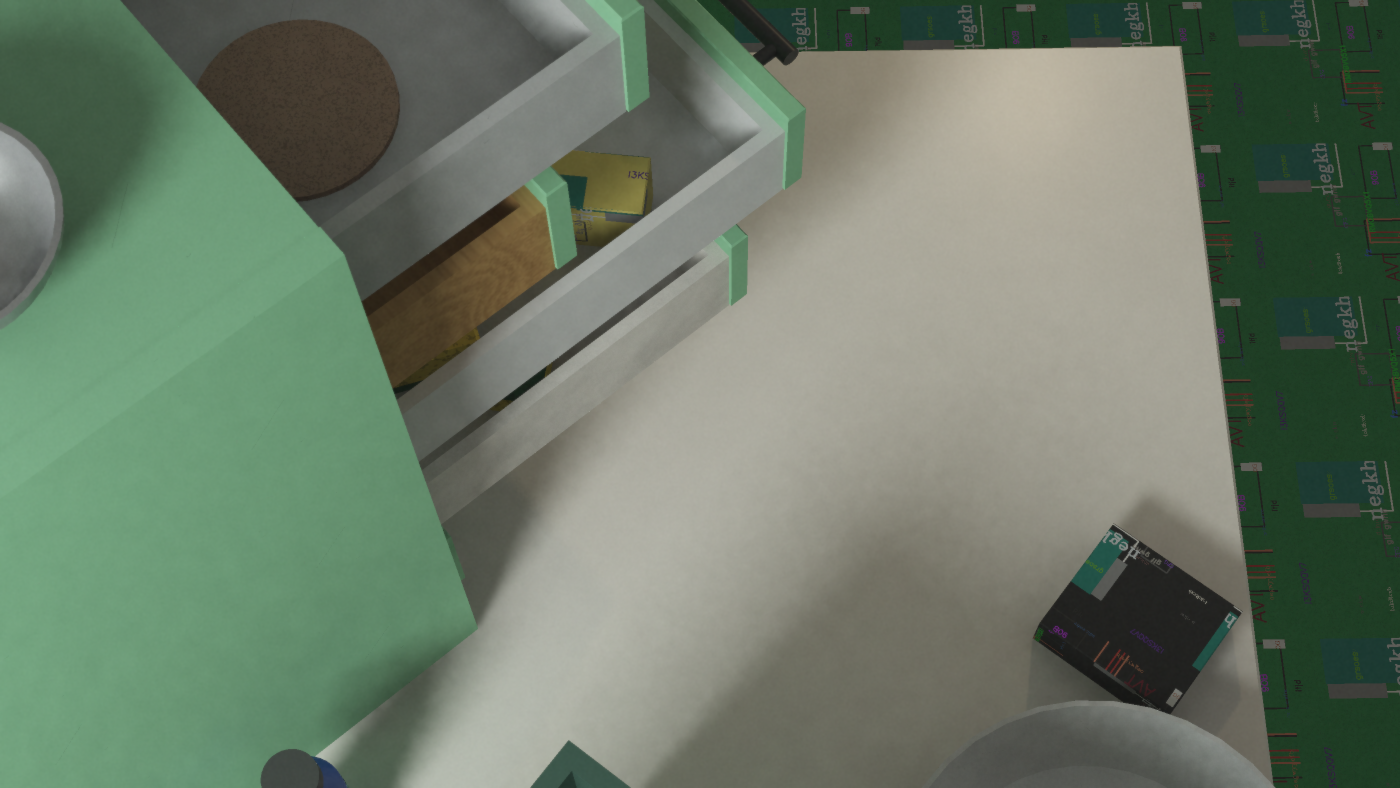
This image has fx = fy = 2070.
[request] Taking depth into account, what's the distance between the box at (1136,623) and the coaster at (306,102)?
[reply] 56.8 centimetres
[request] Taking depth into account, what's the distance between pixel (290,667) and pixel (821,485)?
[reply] 35.4 centimetres
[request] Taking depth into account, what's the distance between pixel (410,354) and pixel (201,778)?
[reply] 29.3 centimetres
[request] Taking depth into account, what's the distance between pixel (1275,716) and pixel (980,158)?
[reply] 91.4 centimetres
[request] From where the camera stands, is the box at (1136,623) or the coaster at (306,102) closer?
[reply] the coaster
